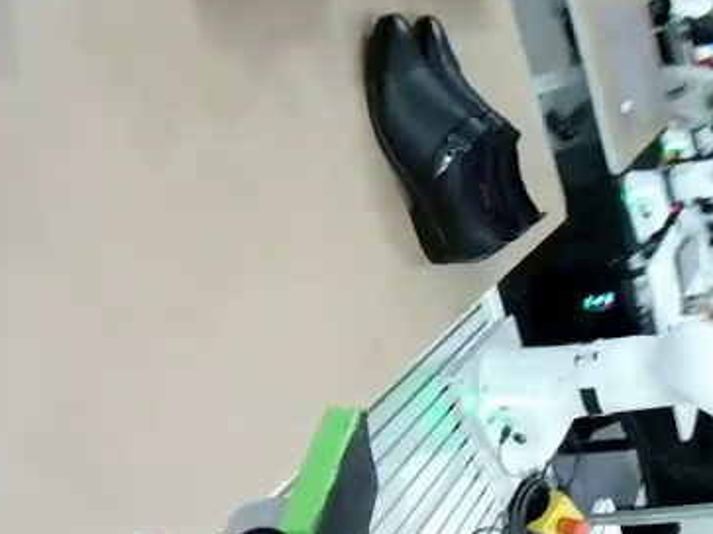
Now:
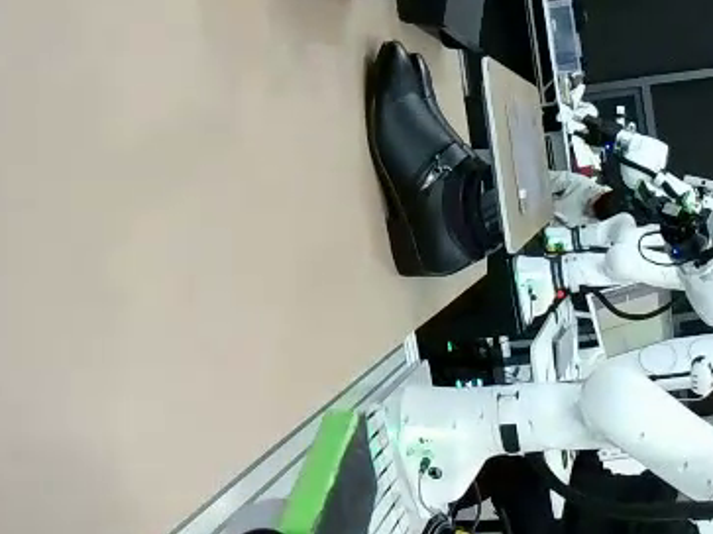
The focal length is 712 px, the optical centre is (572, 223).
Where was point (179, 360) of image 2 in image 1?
[133, 451]
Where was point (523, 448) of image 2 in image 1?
[605, 410]
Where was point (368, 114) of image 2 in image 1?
[370, 101]
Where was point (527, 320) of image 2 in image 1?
[641, 240]
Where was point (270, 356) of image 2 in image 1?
[251, 410]
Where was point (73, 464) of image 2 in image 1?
out of view
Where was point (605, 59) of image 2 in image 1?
out of view
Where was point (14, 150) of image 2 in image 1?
out of view
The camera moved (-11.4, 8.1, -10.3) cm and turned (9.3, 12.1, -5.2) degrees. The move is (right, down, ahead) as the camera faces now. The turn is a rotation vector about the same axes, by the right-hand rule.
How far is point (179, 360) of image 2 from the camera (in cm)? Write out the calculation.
Match in image 1: (133, 451)
Lens distortion: too large to triangulate
Depth by eye ≈ 37.4 cm
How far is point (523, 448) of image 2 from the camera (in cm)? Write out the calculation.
Match in image 1: (605, 410)
Lens distortion: too large to triangulate
Depth by eye ≈ 105.1 cm
